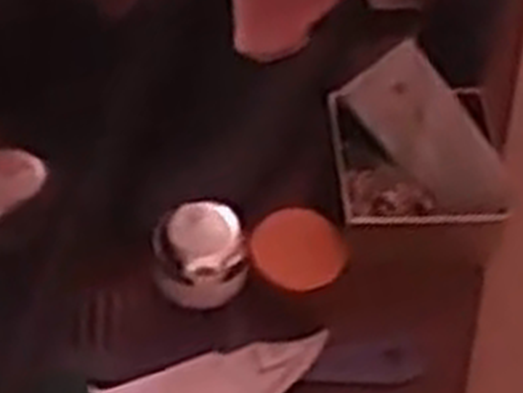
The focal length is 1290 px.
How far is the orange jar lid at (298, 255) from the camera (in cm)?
79.5
